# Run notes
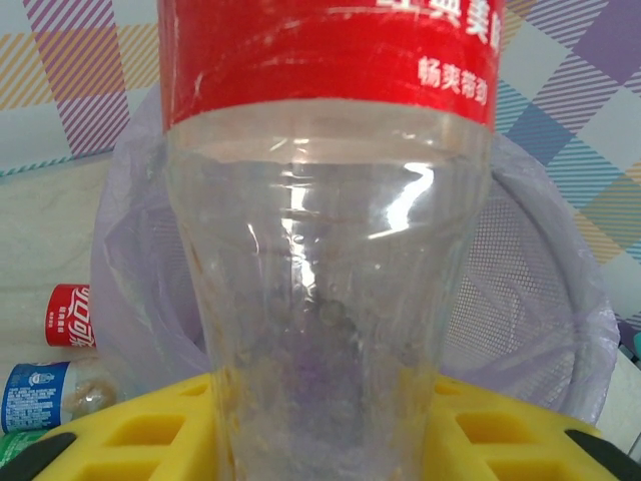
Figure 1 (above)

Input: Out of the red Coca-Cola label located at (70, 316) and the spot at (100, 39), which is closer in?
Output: the red Coca-Cola label located at (70, 316)
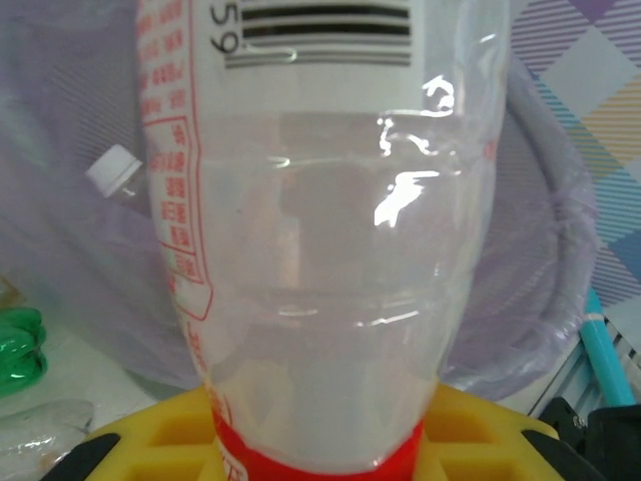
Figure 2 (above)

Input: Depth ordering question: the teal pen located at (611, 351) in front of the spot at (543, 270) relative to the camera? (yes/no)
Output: no
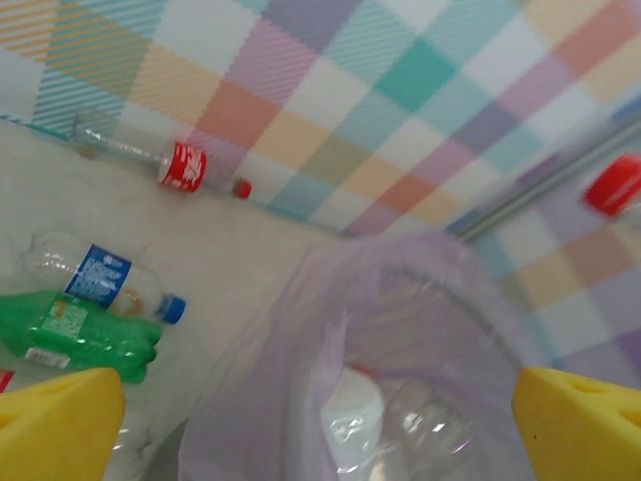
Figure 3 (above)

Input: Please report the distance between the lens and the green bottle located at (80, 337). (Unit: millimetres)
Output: approx. 332 millimetres
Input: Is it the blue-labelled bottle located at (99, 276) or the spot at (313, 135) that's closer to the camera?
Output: the blue-labelled bottle located at (99, 276)
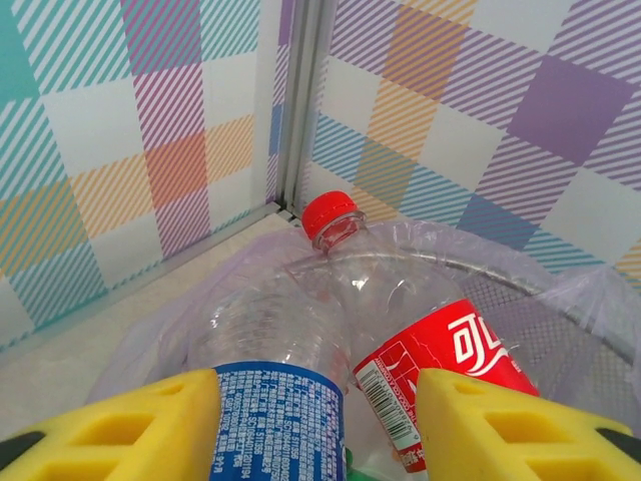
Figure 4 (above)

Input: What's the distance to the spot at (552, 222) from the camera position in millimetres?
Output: approx. 463 millimetres
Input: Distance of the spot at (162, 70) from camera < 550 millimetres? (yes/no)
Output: yes
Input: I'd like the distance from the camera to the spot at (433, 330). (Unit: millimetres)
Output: approx. 152 millimetres
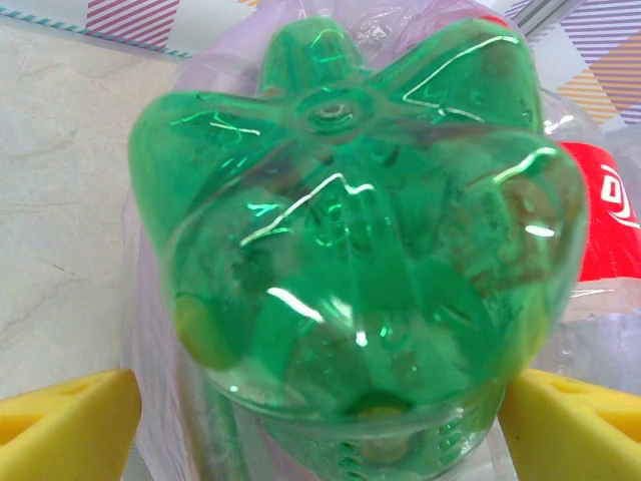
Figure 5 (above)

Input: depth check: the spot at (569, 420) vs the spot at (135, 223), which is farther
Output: the spot at (135, 223)
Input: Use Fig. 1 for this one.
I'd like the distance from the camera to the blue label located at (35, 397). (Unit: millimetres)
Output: approx. 321 millimetres
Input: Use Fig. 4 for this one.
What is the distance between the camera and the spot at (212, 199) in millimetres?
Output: approx. 598 millimetres
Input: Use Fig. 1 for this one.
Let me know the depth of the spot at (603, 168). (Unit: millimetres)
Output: approx. 590 millimetres
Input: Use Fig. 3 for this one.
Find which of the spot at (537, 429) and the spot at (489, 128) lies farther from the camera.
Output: the spot at (489, 128)
